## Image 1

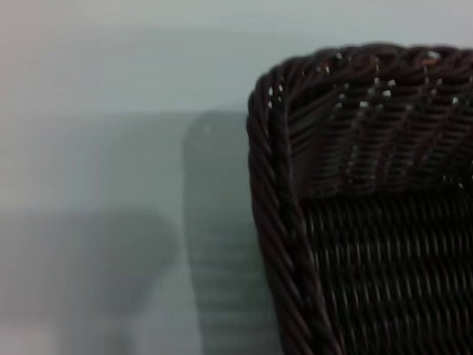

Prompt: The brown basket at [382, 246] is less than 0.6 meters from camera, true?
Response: yes

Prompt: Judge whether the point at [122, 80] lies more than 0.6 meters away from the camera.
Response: no

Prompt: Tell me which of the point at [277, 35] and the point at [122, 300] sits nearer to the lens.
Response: the point at [122, 300]

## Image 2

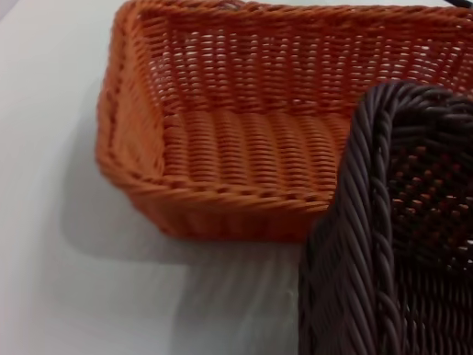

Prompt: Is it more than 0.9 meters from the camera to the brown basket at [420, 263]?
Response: no

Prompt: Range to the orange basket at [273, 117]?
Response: 0.590 meters

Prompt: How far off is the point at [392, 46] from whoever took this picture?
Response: 0.581 meters

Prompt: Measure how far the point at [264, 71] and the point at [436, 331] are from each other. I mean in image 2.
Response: 0.303 meters

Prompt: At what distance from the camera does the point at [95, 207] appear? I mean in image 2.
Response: 0.490 meters

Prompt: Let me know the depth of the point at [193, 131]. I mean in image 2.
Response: 0.558 meters

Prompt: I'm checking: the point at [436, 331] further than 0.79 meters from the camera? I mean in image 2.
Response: no

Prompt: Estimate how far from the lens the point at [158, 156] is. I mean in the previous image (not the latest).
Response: 0.352 meters

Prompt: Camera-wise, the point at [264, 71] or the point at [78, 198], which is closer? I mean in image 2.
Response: the point at [78, 198]

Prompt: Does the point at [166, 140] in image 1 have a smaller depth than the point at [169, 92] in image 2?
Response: yes

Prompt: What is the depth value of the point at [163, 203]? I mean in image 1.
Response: 0.339 meters

